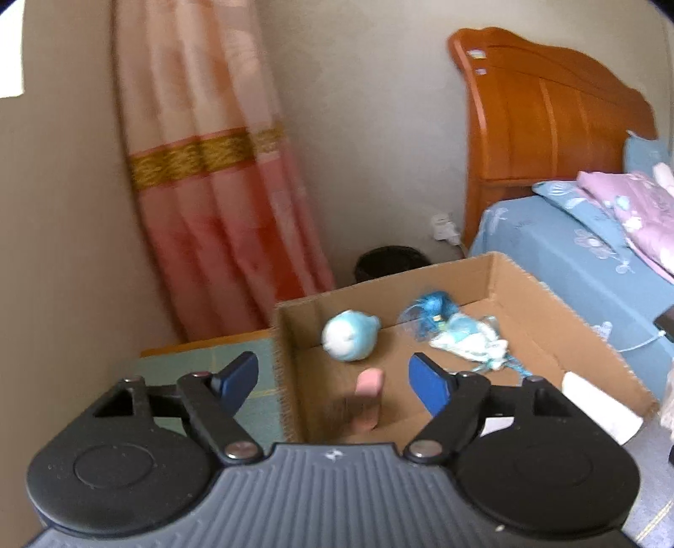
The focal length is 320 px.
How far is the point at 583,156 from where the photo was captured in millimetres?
901

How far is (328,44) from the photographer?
0.739 metres

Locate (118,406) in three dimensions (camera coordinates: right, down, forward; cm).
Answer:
(-6.6, 3.8, 7.4)

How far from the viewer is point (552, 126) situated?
840 millimetres

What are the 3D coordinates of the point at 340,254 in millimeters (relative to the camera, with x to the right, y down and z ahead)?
(21, -102, 1103)

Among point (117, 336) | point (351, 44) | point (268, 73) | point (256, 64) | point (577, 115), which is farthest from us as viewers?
point (577, 115)

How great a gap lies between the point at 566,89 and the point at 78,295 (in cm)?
155.9

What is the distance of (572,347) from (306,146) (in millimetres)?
875

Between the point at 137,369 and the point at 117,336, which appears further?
the point at 117,336

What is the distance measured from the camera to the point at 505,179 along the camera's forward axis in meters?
0.889

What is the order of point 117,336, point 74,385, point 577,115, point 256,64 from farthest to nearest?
point 577,115
point 256,64
point 117,336
point 74,385

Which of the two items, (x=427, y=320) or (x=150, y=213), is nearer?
(x=427, y=320)

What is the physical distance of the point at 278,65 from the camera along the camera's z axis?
0.744 metres

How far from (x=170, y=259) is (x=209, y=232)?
0.095 m

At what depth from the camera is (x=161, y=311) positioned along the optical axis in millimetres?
530

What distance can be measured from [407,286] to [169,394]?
26.7 cm

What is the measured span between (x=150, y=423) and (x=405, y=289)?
282 millimetres

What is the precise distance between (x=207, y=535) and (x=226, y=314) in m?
0.606

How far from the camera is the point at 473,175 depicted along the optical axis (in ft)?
3.057

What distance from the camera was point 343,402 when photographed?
0.259 metres

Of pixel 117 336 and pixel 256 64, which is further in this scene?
pixel 256 64

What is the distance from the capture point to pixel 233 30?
0.407 meters

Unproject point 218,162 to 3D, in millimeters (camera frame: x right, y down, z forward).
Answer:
(-200, -209, 488)
